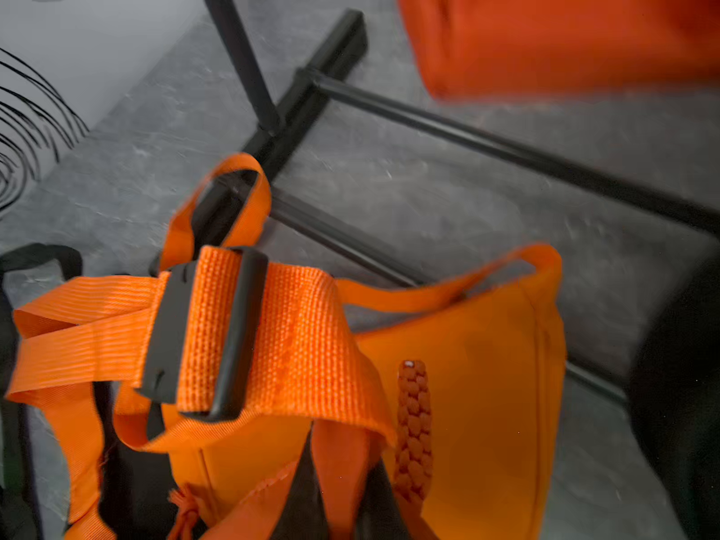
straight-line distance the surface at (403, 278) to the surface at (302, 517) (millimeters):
216
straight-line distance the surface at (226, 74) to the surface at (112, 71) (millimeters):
208
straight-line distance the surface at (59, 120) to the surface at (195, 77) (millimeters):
218
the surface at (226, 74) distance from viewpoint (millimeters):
419
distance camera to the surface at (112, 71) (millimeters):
453
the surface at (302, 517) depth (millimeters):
61
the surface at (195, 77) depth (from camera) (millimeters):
424
